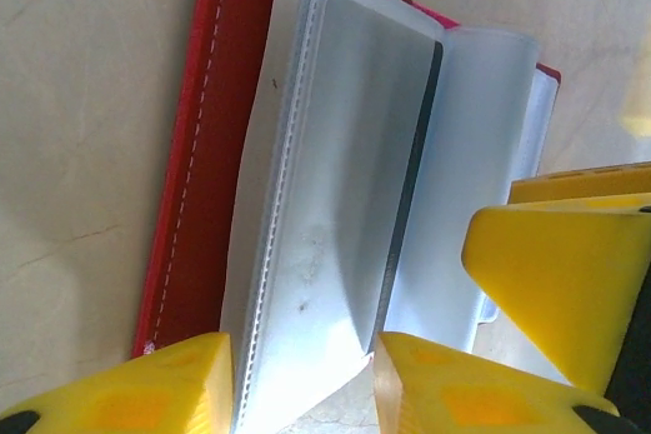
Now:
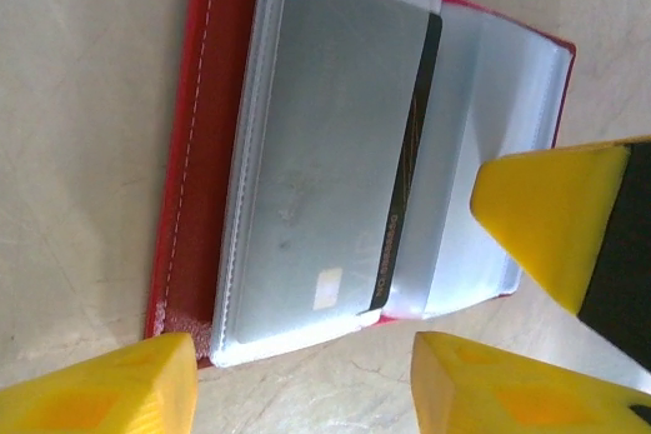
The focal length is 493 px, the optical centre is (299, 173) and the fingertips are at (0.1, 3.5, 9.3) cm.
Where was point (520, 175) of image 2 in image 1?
[524, 230]
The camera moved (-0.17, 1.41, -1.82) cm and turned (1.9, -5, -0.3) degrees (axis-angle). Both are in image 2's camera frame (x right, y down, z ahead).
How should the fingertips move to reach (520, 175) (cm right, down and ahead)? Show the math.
In image 1: (524, 230)
Lens distortion: small
Corrected for the turn = (524, 230) rotated by (-1.9, 5, 0.3) degrees = (579, 251)
Parallax in y = 251 − 175 = 76 px
Pixels from centre = 251 − 173 = 78 px
Depth = (focal length × move down − pixels from centre × move ahead) ÷ parallax = (493 × 1.41 − 78 × (-1.82)) ÷ 76 = (695.13 − (-141.96)) ÷ 76 = 837.09 ÷ 76 = 11.0 cm
Right of the camera = (x − centre x) × depth ÷ focal length = (520 − 299) × 11.0 ÷ 493 = 4.9 cm
Down from the camera = (y − centre y) × depth ÷ focal length = (175 − 173) × 11.0 ÷ 493 = 0.0 cm
Offset = (right, down, depth) − fingertips = (4.9, 0.0, 11.0) − (0.1, 3.5, 9.3) = (4.8, -3.5, 1.7) cm
Would the fingertips close on that exact spot? no
